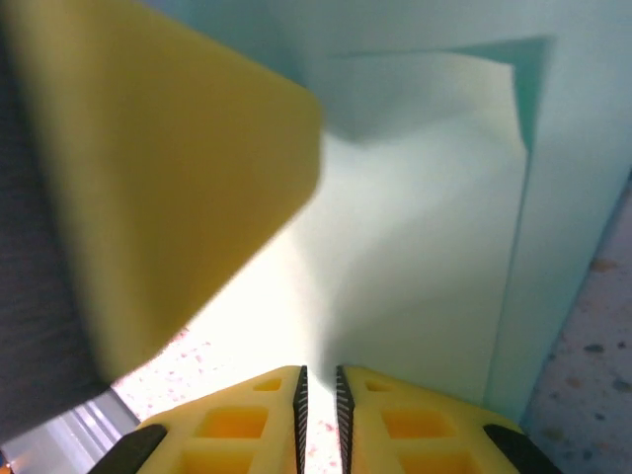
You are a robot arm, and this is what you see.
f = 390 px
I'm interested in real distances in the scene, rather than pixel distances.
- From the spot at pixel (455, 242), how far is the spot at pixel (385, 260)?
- Looks like 0.014 m.
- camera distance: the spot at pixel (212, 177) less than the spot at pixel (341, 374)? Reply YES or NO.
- YES.
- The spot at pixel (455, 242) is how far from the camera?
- Estimated at 0.065 m.
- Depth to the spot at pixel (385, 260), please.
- Looks like 0.075 m.
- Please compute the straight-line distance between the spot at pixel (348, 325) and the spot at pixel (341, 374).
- About 0.011 m apart.
